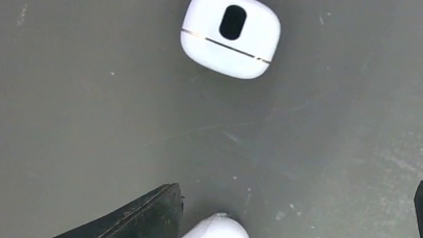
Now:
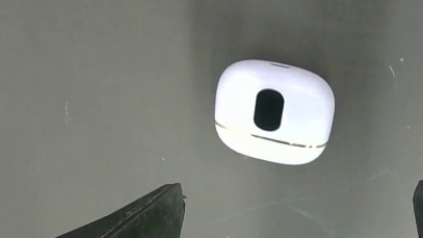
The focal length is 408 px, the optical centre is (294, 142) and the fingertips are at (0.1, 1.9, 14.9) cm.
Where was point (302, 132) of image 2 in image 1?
[254, 45]
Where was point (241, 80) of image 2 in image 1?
out of view
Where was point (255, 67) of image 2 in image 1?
out of view
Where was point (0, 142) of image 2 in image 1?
out of view
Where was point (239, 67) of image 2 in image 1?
out of view
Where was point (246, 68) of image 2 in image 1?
out of view
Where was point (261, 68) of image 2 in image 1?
out of view
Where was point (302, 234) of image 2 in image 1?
[229, 159]
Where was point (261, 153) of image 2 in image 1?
[215, 63]
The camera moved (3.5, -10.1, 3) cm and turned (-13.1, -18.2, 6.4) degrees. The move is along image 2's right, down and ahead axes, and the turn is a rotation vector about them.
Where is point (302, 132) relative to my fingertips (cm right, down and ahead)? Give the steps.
In image 1: (254, 45)
Lens distortion: small
Without the rotation = (254, 45) rotated by (13.1, 18.2, -6.4) degrees = (370, -66)
Disparity in y = -66 − 132 = -198 px
Pixels from centre = -66 − 142 = -208 px
Depth = (focal length × move down − pixels from centre × move ahead) ÷ disparity = (408 × (-10.1) − (-208) × 3) ÷ (-198) = (-4120.8 − (-624)) ÷ (-198) = -3496.8 ÷ (-198) = 17.7 cm
Right of the camera = (x − centre x) × depth ÷ focal length = (302 − 294) × 17.7 ÷ 408 = 0.3 cm
Down from the camera = (y − centre y) × depth ÷ focal length = (132 − 142) × 17.7 ÷ 408 = -0.4 cm
From the fingertips = (right, down, depth) − fingertips = (0.3, -0.4, 17.7) − (0.1, 1.9, 14.9) = (0.2, -2.3, 2.8) cm
Between the fingers? no
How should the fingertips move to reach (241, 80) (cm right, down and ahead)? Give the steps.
In image 1: out of view, so can't triangulate
Depth ≈ 17.2 cm
Right of the camera = (x − centre x) × depth ÷ focal length = (241 − 294) × 17.2 ÷ 408 = -2.2 cm
Down from the camera = (y − centre y) × depth ÷ focal length = (80 − 142) × 17.2 ÷ 408 = -2.6 cm
From the fingertips = (right, down, depth) − fingertips = (-2.2, -2.6, 17.2) − (0.1, 1.9, 14.9) = (-2.3, -4.5, 2.3) cm
Between the fingers? no
